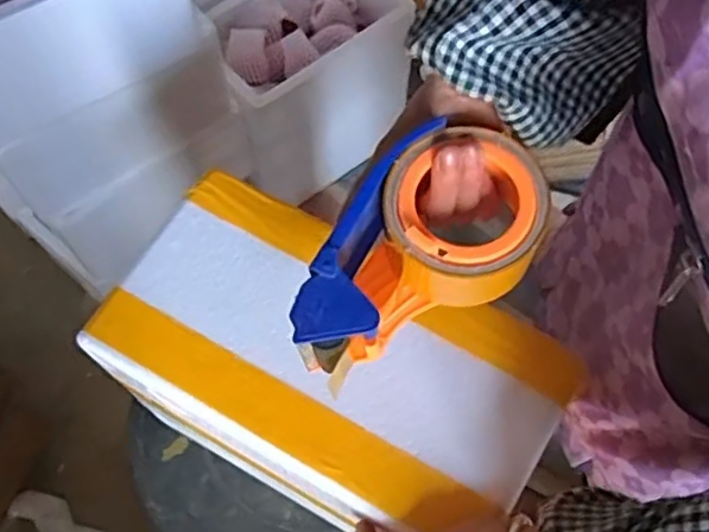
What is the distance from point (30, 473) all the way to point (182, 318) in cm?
78.1

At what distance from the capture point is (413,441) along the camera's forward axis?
459mm

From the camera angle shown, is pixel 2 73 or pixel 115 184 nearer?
pixel 2 73

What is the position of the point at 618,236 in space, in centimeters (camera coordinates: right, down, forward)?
(18.5, -1.8, 49.7)

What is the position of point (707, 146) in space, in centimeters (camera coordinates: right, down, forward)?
(12.8, -4.1, 26.0)

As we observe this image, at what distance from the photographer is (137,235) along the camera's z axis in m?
1.113

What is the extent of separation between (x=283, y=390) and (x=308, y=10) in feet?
3.158

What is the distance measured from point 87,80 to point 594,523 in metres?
0.784

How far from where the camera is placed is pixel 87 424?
1.181 metres

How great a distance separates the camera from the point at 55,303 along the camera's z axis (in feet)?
4.190

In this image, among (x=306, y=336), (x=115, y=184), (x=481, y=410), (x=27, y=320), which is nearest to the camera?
(x=306, y=336)

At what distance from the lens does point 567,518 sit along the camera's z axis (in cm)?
37.6

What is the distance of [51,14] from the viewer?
811 millimetres

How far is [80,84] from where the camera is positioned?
89.5 cm

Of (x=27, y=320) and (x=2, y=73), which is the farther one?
(x=27, y=320)

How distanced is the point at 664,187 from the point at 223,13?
3.188 feet

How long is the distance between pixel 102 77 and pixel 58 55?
65mm

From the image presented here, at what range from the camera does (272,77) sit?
4.004ft

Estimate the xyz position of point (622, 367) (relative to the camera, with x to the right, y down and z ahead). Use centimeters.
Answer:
(18.2, 7.0, 46.6)

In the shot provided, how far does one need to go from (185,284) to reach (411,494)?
22.1 cm

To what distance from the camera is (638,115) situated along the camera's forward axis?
0.449 meters

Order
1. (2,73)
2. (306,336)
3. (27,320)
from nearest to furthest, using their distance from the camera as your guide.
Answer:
1. (306,336)
2. (2,73)
3. (27,320)

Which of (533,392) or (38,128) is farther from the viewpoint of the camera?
(38,128)
